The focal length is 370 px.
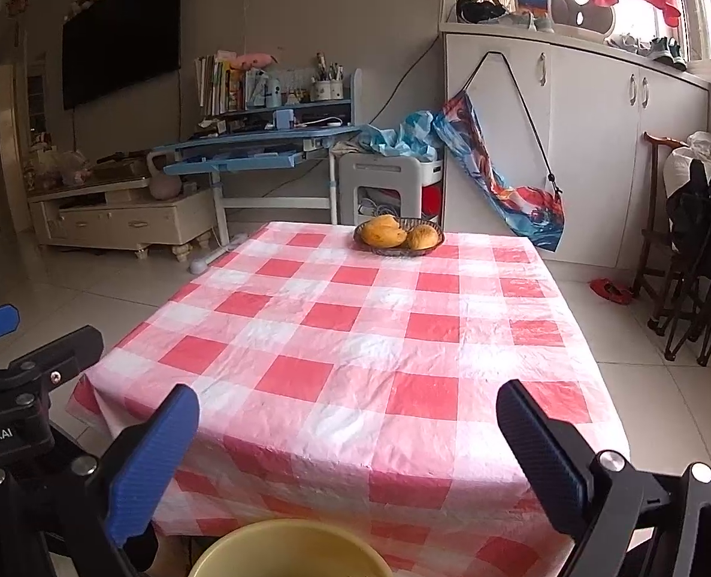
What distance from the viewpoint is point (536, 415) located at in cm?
9.0

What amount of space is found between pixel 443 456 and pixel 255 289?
325 millimetres

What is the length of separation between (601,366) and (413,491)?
3.331 feet

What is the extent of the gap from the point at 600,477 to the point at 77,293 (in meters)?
1.93

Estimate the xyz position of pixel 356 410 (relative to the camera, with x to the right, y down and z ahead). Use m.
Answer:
(0.001, 0.096, 0.280)

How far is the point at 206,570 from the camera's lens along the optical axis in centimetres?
28.3

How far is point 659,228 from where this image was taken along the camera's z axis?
1121mm

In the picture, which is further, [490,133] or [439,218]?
[439,218]

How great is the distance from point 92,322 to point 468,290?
1.39 metres

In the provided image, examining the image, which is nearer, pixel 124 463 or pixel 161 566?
pixel 124 463

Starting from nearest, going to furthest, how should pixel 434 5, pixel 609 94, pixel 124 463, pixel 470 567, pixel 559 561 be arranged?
pixel 124 463
pixel 559 561
pixel 470 567
pixel 609 94
pixel 434 5

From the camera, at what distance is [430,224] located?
24.61 inches

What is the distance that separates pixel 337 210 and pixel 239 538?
4.434 ft

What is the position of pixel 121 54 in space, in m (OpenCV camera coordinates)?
(-1.390, -1.402, 1.543)

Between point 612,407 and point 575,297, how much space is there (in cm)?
123.7

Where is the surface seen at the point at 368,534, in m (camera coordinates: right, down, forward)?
(0.015, 0.253, 0.319)

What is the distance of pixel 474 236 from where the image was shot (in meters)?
0.62

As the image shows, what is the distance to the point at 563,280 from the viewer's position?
1400 millimetres

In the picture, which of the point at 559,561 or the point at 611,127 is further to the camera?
the point at 611,127

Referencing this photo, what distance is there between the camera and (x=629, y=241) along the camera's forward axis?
1228 millimetres

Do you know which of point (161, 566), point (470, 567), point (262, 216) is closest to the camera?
point (470, 567)

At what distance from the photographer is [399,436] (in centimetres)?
25.2

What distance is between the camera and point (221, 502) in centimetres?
35.7
